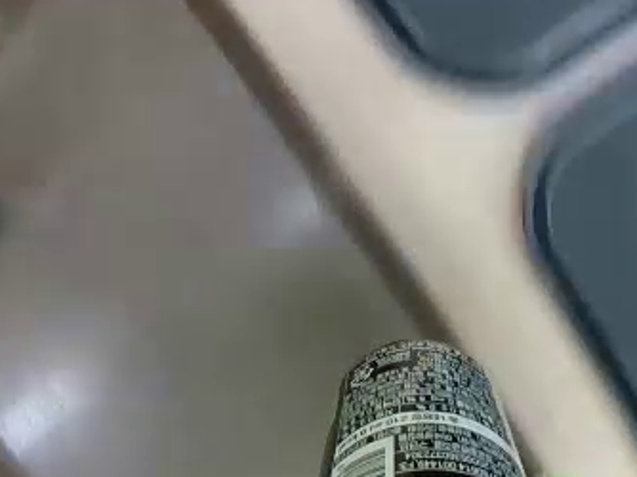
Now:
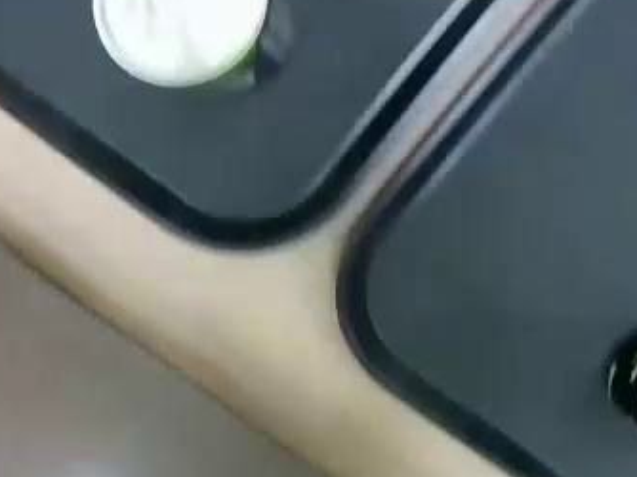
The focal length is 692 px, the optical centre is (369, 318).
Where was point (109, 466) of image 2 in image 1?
[226, 284]
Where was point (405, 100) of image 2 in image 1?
[634, 25]
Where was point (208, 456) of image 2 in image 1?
[338, 301]
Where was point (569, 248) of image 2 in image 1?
out of view
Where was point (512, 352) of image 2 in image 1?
out of view
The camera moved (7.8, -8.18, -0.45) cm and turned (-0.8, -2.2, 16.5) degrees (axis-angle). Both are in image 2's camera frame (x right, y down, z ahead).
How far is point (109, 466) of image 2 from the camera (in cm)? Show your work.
In image 1: (226, 284)
Lens distortion: too large to triangulate
Depth by eye ≈ 34.7 cm
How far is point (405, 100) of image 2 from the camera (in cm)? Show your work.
In image 1: (634, 25)
Lens distortion: too large to triangulate
Depth by eye ≈ 29.8 cm
